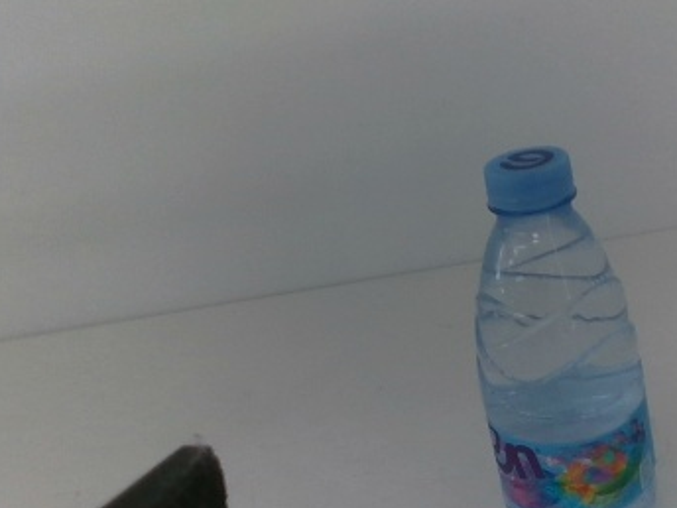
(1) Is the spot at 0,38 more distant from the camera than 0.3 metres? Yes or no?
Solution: Yes.
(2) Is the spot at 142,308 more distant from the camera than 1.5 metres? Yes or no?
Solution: No.
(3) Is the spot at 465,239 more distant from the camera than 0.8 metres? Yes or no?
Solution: No.
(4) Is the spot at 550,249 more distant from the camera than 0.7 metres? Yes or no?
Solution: No.
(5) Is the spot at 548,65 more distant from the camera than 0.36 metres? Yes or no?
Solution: Yes.
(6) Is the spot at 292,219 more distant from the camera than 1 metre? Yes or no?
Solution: No.
